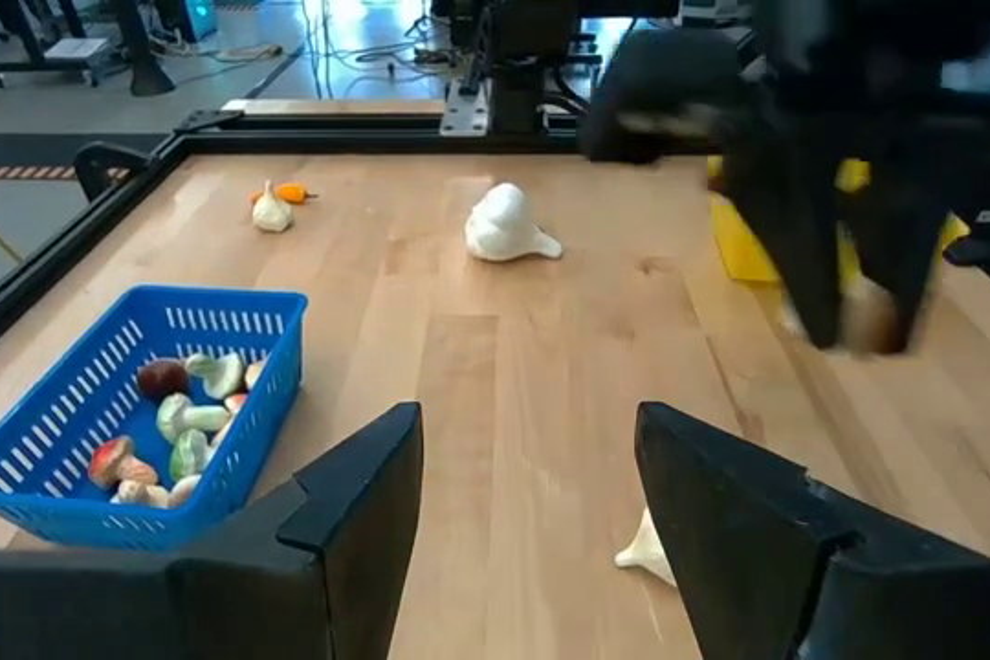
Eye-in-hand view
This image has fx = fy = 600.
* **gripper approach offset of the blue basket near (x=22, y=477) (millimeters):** 140
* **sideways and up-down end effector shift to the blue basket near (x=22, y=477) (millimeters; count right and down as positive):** [-224, 102]
